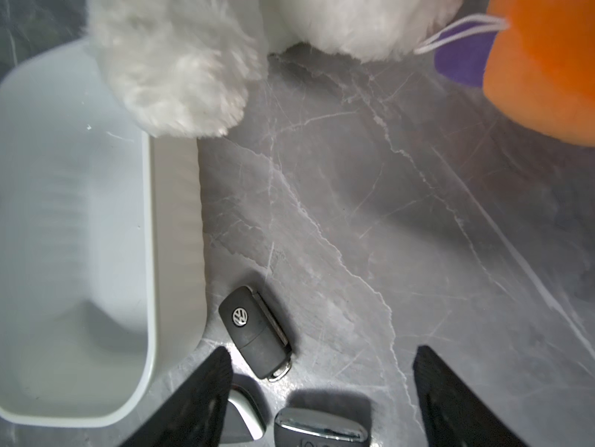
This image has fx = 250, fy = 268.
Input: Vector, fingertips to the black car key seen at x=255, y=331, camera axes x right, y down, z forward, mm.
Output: (-42, 28, 91)
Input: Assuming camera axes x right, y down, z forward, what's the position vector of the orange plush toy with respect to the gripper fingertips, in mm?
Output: (110, -115, 12)
